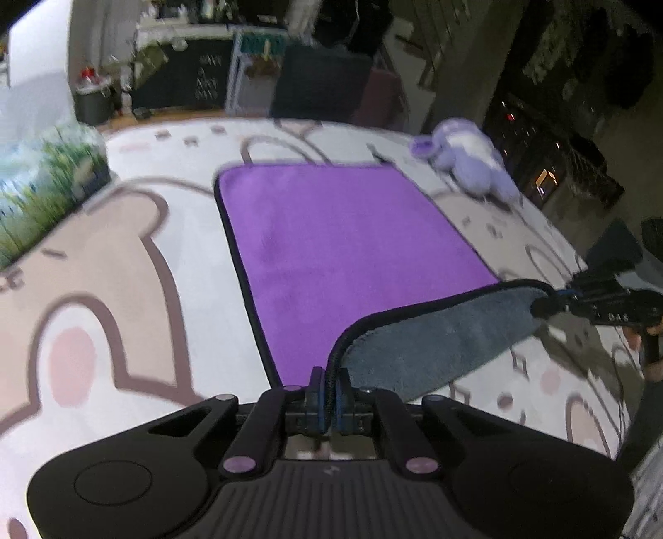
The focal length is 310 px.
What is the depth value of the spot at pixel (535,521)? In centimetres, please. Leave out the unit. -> 3.5
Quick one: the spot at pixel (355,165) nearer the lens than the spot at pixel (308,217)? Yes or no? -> No.
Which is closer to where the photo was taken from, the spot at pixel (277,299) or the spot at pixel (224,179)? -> spot at pixel (277,299)
